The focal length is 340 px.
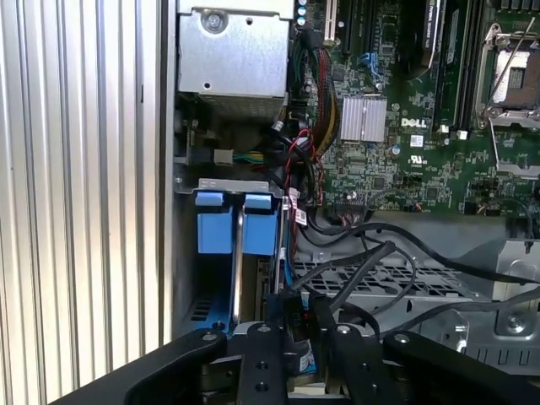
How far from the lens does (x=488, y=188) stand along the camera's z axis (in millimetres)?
352

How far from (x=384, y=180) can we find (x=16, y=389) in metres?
0.481

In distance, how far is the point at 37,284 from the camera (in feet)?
1.223

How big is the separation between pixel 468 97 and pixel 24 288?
1.696 feet

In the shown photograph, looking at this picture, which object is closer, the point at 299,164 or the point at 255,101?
the point at 255,101

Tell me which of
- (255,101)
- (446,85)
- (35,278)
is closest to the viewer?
(255,101)

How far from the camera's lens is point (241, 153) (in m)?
0.278

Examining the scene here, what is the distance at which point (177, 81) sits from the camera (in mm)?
194

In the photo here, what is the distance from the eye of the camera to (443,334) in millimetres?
250

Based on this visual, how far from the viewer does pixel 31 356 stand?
381 mm

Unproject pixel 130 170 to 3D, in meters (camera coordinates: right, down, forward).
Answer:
(-0.151, -0.040, 0.362)

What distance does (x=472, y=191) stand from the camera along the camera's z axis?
358 mm

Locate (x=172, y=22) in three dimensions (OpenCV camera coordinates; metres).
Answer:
(-0.054, -0.103, 0.185)

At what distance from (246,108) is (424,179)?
21.6cm

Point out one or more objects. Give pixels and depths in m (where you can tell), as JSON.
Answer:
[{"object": "grey power box", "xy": [232, 51], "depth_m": 0.191}, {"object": "black plug", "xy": [297, 310]}]

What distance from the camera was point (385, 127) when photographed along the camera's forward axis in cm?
34.2

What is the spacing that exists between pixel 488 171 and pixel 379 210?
12.5cm

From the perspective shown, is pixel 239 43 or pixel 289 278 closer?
pixel 239 43
